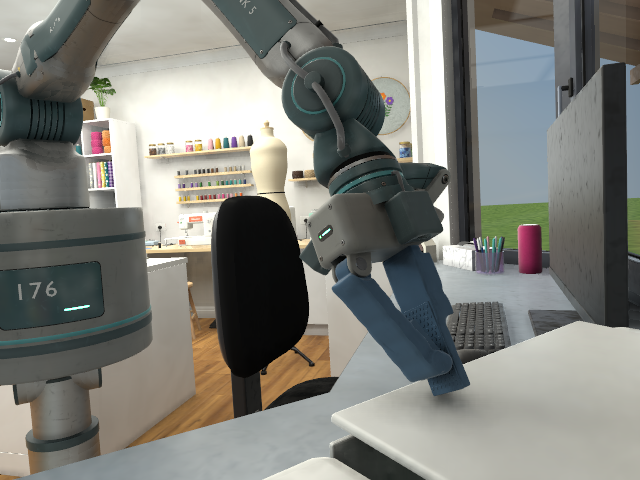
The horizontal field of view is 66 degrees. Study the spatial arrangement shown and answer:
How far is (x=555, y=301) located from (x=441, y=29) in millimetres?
1493

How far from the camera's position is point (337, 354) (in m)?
2.880

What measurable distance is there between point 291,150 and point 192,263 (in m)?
1.504

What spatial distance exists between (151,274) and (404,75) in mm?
2828

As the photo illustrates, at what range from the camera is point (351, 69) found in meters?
0.398

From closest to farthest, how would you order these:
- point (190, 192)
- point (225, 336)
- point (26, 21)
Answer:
point (225, 336) < point (26, 21) < point (190, 192)

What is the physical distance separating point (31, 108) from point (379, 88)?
3.795 metres

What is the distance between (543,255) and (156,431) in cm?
196.5

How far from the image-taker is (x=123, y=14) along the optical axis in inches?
26.42

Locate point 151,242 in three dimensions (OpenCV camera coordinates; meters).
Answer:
(-1.599, 0.024, 4.699)

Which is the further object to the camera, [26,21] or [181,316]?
[26,21]

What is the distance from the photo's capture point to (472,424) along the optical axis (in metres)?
0.335

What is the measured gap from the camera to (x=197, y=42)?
172.74 inches

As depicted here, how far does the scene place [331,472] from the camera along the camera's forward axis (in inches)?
12.19

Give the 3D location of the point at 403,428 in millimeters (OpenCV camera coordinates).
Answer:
(56, 126, 332)

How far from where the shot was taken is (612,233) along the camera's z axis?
0.745m

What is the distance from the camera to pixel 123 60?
478.1 cm

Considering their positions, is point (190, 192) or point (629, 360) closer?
point (629, 360)

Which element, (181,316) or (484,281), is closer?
(484,281)

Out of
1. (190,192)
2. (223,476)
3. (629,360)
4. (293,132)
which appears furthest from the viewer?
(190,192)

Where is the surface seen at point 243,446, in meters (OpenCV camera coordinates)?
(-0.101, 0.272, 0.653)

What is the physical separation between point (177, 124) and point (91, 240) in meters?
4.326

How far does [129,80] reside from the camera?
493.4 cm
